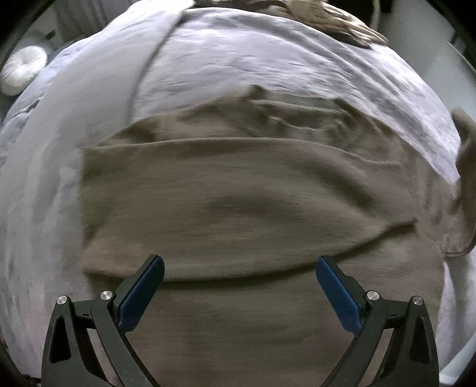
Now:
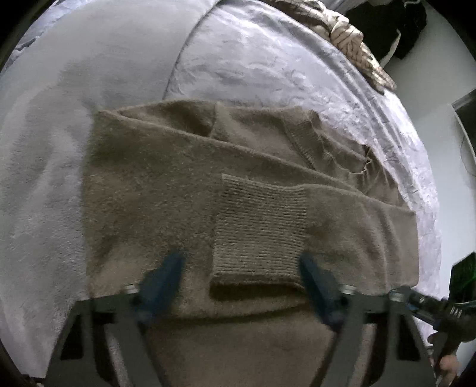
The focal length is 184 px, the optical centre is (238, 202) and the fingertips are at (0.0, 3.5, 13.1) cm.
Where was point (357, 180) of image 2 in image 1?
[328, 135]
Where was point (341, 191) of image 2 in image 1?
[287, 149]
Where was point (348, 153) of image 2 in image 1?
[310, 111]
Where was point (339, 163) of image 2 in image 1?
[295, 124]
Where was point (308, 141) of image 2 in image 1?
[247, 114]
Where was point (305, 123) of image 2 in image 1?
[240, 99]
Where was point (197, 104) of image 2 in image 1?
[145, 121]
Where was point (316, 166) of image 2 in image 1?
[260, 133]
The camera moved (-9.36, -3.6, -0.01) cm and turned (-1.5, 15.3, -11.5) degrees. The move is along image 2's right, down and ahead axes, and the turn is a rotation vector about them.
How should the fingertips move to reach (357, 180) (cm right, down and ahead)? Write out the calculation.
Match in image 1: (328, 135)
Lens distortion: too large to triangulate
Estimated depth: about 20.2 cm
Right of the camera: about 15.6 cm
Down from the camera: about -2.8 cm
From the fingertips = (right, down, depth) - fingertips = (15.6, -2.8, 20.2) - (0.0, 3.5, 13.1) = (15.6, -6.3, 7.1) cm
Would closing now pinch that exact spot? no
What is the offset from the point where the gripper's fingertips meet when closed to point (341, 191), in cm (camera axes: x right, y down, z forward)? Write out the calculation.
Match in image 1: (287, 149)
Lens distortion: too large to triangulate
Estimated depth: about 16.7 cm
Right of the camera: about 10.6 cm
Down from the camera: about -1.1 cm
From the fingertips = (right, down, depth) - fingertips = (10.6, -1.1, 16.7) - (0.0, 3.5, 13.1) = (10.6, -4.6, 3.6) cm
Would closing now pinch that exact spot? no
